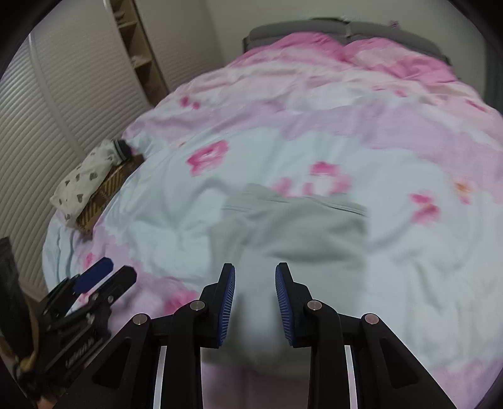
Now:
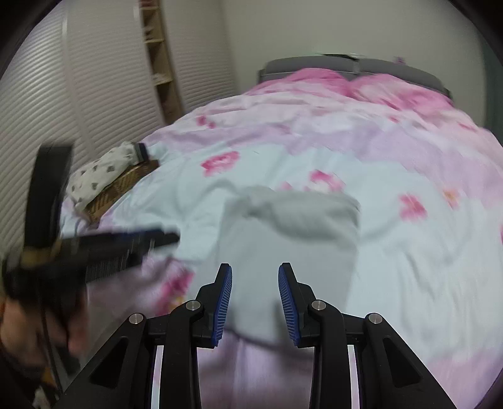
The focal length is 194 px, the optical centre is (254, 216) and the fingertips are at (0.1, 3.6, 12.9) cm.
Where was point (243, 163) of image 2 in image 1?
[233, 155]
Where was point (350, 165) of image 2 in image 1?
[357, 153]
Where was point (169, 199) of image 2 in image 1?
[158, 204]
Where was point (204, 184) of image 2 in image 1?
[193, 185]
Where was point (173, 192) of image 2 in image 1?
[161, 196]
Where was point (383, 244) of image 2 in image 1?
[393, 253]
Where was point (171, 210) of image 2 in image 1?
[161, 217]
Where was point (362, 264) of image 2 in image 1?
[371, 277]
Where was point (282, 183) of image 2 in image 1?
[280, 179]
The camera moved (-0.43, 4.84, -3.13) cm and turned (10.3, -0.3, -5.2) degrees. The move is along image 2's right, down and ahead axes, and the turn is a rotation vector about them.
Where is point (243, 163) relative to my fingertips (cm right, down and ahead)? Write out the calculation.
Match in image 1: (233, 155)
Lens distortion: small
Without the rotation = (233, 155) rotated by (-10.3, 0.3, 5.2) degrees = (239, 190)
Parallax in y = 190 − 163 = 27 px
Pixels from centre = 190 − 216 = -26 px
Depth = (focal length × move down − pixels from centre × move ahead) ÷ parallax = (194 × 4.84 − (-26) × (-3.13)) ÷ 27 = (938.96 − 81.38) ÷ 27 = 857.58 ÷ 27 = 31.8 cm
Right of the camera ≈ -1.9 cm
Down from the camera ≈ -8.9 cm
Offset = (right, down, depth) − fingertips = (-1.9, -8.9, 31.8) − (0.1, 3.6, 12.9) = (-2.0, -12.5, 18.9) cm
Between the fingers? no
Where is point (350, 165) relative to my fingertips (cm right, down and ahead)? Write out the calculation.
Match in image 1: (357, 153)
Lens distortion: large, but it has little effect on this depth
Without the rotation = (357, 153) rotated by (-10.3, 0.3, 5.2) degrees = (358, 199)
Parallax in y = 199 − 165 = 34 px
Pixels from centre = 199 − 216 = -17 px
Depth = (focal length × move down − pixels from centre × move ahead) ÷ parallax = (194 × 4.84 − (-17) × (-3.13)) ÷ 34 = (938.96 − 53.21) ÷ 34 = 885.75 ÷ 34 = 26.1 cm
Right of the camera ≈ 14.5 cm
Down from the camera ≈ -7.8 cm
Offset = (right, down, depth) − fingertips = (14.5, -7.8, 26.1) − (0.1, 3.6, 12.9) = (14.4, -11.4, 13.2) cm
Between the fingers? no
